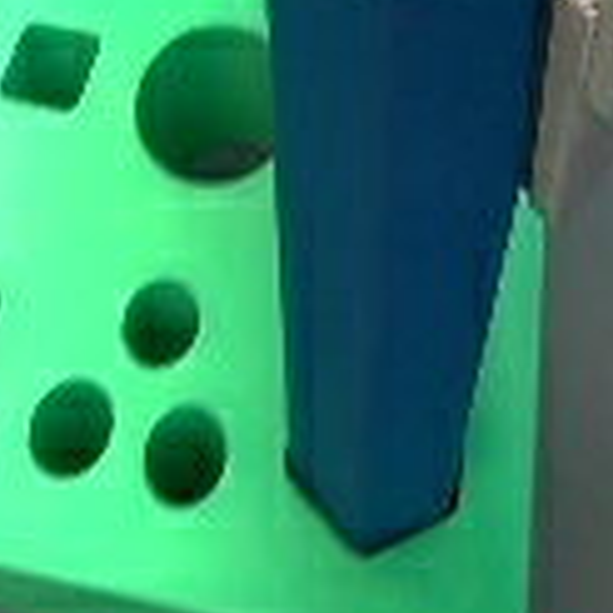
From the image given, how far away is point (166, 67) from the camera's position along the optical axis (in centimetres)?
27.9

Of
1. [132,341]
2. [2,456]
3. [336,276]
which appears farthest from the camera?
[132,341]

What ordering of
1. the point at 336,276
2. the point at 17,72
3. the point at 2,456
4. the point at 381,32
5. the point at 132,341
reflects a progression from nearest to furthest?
the point at 381,32 < the point at 336,276 < the point at 2,456 < the point at 132,341 < the point at 17,72

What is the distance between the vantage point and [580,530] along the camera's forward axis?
25.7 centimetres

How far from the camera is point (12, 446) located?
222mm

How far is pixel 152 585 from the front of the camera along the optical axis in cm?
20.7

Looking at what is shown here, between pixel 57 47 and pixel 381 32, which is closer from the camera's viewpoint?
pixel 381 32

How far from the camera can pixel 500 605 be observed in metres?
0.200

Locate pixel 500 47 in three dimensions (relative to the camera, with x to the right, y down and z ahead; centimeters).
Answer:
(2.9, -2.9, 11.2)

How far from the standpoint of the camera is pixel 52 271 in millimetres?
241

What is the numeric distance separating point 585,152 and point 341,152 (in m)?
0.040

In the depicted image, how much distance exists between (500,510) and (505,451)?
0.013m

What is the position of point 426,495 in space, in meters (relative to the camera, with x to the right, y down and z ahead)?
(0.031, 0.036, 0.200)

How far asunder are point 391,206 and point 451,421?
0.068 metres

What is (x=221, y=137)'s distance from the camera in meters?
0.314

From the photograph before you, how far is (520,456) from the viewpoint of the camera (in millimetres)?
215

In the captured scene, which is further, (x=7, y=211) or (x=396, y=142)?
(x=7, y=211)

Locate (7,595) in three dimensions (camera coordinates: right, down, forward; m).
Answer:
(-0.081, 0.059, 0.233)

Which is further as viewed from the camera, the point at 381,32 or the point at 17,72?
the point at 17,72

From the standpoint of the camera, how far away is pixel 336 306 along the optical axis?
15.9cm

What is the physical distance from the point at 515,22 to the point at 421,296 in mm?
52

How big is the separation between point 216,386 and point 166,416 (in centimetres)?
1.5

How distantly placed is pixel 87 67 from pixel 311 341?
6.06 inches
